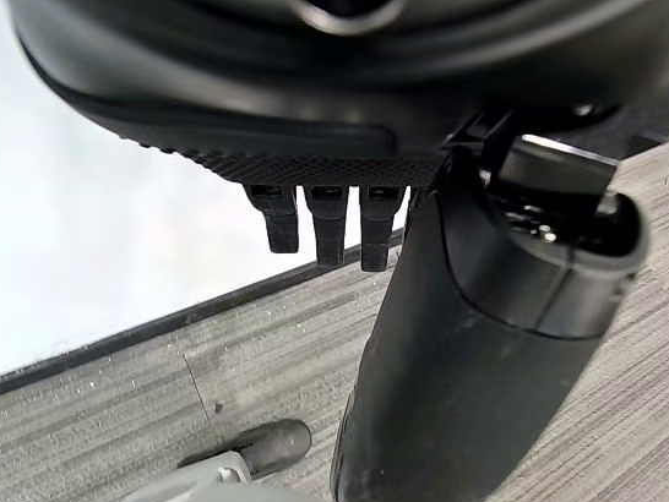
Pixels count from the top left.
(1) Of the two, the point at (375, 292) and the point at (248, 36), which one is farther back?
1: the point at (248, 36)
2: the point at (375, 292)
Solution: 2
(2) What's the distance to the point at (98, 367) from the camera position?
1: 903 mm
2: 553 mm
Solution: 2
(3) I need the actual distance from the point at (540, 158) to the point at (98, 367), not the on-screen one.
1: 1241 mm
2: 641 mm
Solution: 2
